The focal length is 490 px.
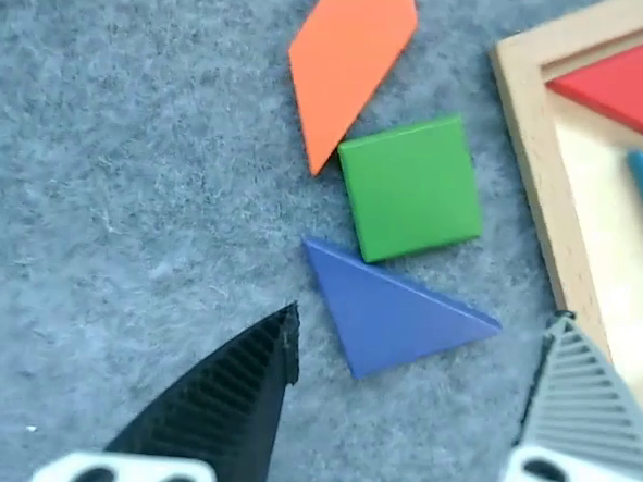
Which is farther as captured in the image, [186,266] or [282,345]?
[186,266]

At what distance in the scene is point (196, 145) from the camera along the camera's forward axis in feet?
0.47

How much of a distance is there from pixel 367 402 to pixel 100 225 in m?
0.10

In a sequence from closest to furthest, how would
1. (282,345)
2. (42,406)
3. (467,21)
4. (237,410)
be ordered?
(237,410) → (282,345) → (467,21) → (42,406)

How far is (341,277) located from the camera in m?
0.14

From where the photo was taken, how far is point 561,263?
0.14 m

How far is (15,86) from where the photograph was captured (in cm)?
14.2

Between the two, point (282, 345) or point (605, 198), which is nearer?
point (282, 345)

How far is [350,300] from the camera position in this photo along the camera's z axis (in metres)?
0.14

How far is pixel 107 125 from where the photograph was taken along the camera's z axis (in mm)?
143

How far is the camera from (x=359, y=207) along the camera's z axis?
0.14 metres

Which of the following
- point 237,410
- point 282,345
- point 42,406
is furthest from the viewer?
point 42,406

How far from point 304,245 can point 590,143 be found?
0.09 m

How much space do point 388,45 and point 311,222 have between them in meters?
0.05

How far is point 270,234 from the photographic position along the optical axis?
0.486 feet

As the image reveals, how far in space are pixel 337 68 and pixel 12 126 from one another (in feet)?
0.32

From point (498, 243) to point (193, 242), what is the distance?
9.2 cm

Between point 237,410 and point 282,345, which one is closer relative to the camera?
point 237,410

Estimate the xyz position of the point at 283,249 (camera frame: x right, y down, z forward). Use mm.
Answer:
(-12, 3, 149)

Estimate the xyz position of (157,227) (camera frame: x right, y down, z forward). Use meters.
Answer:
(-0.049, -0.004, 0.149)

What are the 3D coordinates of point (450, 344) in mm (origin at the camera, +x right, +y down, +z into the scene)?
(38, 30, 144)

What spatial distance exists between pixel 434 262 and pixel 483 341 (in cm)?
3.0

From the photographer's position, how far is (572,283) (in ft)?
0.46
